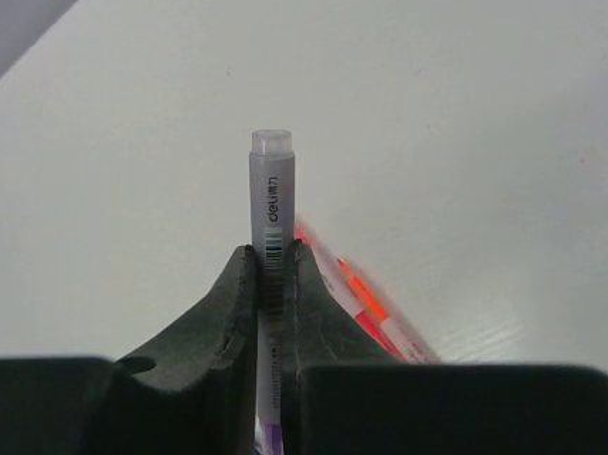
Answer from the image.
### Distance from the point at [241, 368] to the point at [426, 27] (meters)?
0.272

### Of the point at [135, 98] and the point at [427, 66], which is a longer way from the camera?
point at [135, 98]

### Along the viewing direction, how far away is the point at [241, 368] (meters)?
0.078

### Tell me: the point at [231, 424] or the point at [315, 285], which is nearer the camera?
point at [231, 424]

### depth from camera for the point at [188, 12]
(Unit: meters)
0.424

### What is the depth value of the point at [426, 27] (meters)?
0.304

